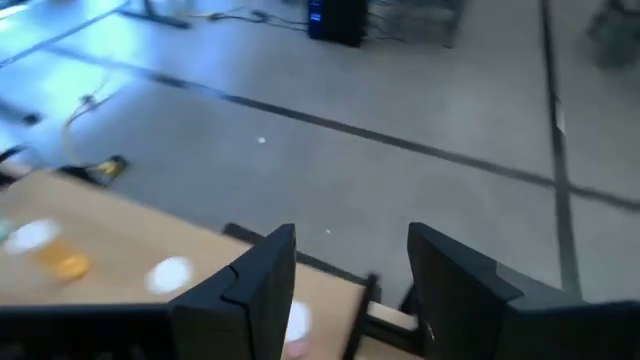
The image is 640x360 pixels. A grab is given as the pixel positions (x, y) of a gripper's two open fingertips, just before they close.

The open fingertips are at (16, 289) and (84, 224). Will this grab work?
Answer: Yes

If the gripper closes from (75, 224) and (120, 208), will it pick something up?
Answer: No

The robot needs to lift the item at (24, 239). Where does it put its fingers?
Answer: [[23, 275], [81, 235]]

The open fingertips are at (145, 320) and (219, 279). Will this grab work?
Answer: Yes

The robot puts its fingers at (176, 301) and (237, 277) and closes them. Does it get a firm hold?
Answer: No

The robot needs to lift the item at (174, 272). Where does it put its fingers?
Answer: [[151, 312], [208, 273]]

